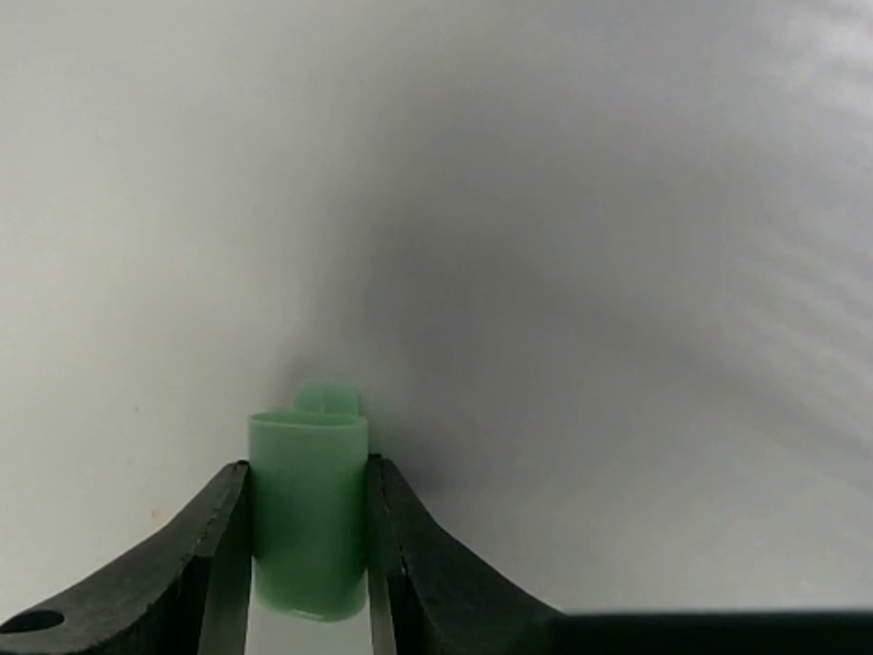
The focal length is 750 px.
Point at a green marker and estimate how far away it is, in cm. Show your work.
Position in the image: (310, 445)
Edge pixels: (308, 383), (308, 616)
Size in the image = 616 - 383 = 233 px
Actual size: about 4.6 cm
Depth = focal length * actual size / size in the image = 750 * 4.6 / 233 = 14.8 cm
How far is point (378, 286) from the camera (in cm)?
14.1
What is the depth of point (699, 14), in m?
0.11
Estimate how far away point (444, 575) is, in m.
0.09
